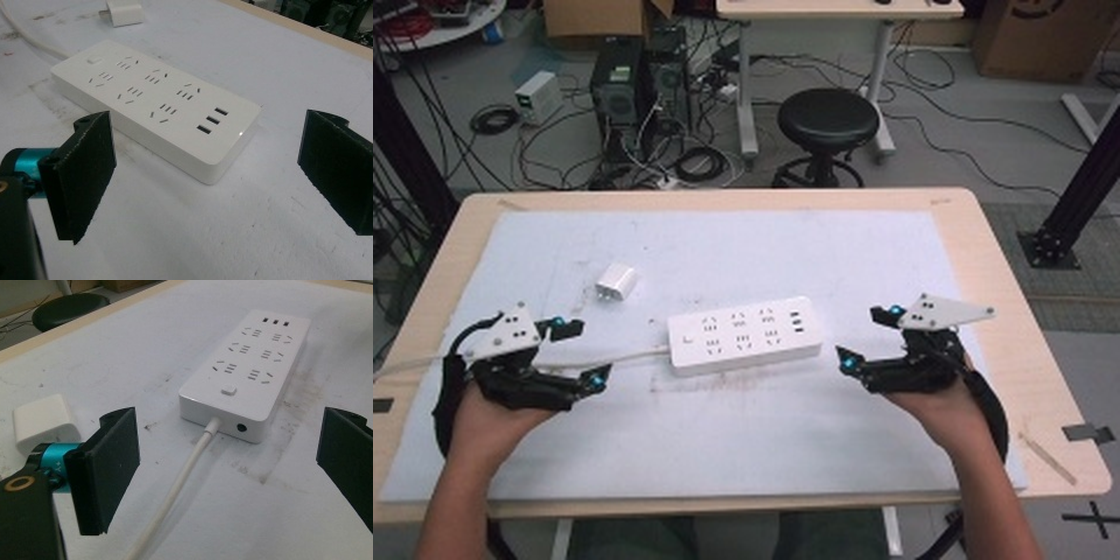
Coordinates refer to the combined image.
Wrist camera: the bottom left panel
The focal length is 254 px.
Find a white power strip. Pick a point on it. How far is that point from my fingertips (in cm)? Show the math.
Where the fingertips would meet: pixel (228, 436), depth ≈ 11.4 cm
White power strip: pixel (247, 368), depth ≈ 26.3 cm
Forward = object depth - fingertip depth = 26.3 - 11.4 = 14.9 cm
Right of the fingertips ≈ 3.3 cm
Down from the fingertips ≈ -6.1 cm
Distance = sqrt(forward^2 + right^2 + down^2) = sqrt(14.9^2 + 3.3^2 + (-6.1)^2) = 16.4 cm
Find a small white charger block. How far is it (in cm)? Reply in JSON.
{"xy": [44, 420], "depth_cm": 21.7}
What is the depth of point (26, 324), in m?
1.880
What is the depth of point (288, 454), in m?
0.222
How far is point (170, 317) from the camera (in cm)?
41.9
